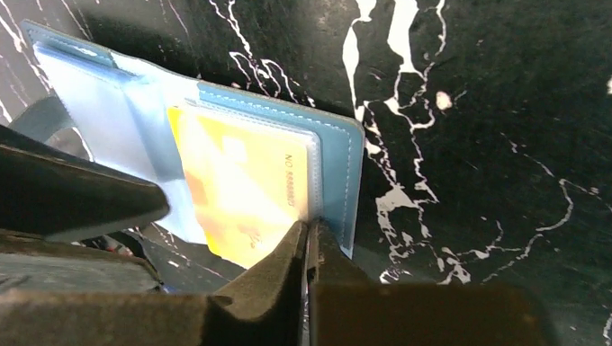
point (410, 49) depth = 9 cm
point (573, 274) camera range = 10 cm
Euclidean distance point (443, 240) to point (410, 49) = 6 cm
